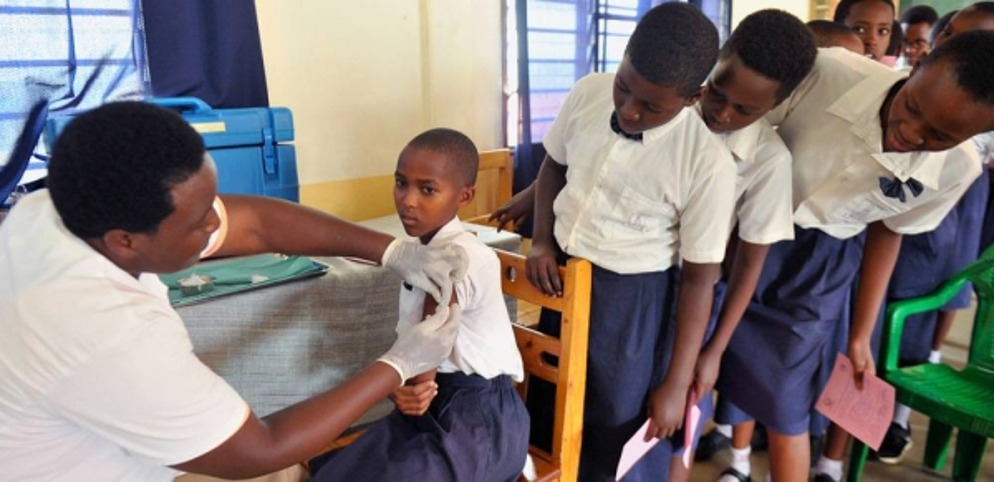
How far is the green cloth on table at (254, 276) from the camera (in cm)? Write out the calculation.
Edges: (169, 298), (324, 264)
Real span ~ 33.9 cm
Span in the image = sqrt((324 - 169)**2 + (298 - 264)**2) = 159 px
Focal length ~ 660 px
Distance = focal length * real span / span in the image = 660 * 33.9 / 159 = 140.7 cm
